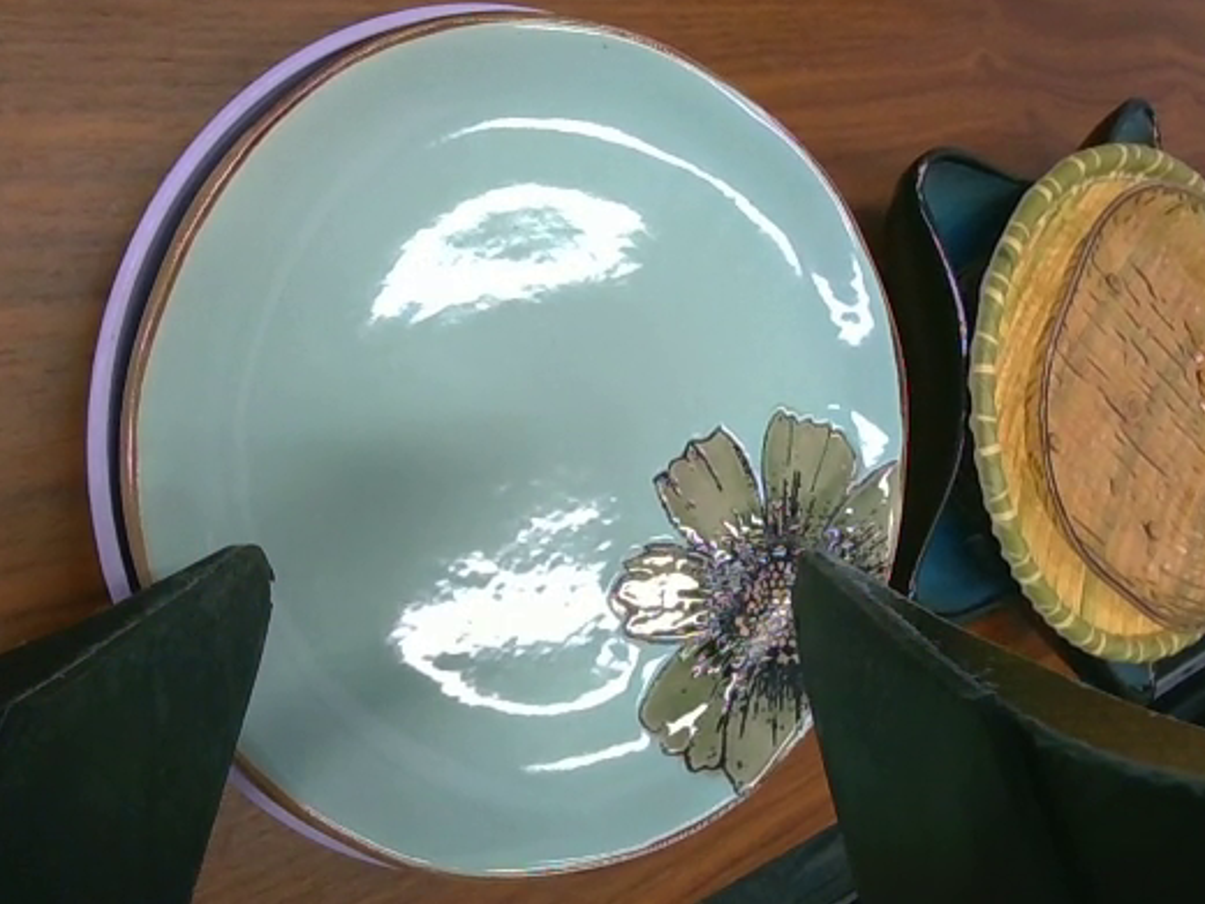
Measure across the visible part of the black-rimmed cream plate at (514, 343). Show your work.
Real size ~ 19.0 cm
Edges: (323, 829), (693, 67)
Apparent size = sqrt((693 - 323)**2 + (829 - 67)**2) = 847 px
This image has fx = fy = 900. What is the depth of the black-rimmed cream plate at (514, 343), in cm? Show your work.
Distance from the camera = focal length * real size / apparent size = 900 * 19.0 / 847 = 20.2 cm
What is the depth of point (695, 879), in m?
0.266
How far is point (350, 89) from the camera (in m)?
0.178
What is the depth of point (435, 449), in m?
0.205
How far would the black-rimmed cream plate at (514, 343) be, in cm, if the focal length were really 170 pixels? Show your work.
Distance from the camera = focal length * real size / apparent size = 170 * 19.0 / 847 = 3.8 cm
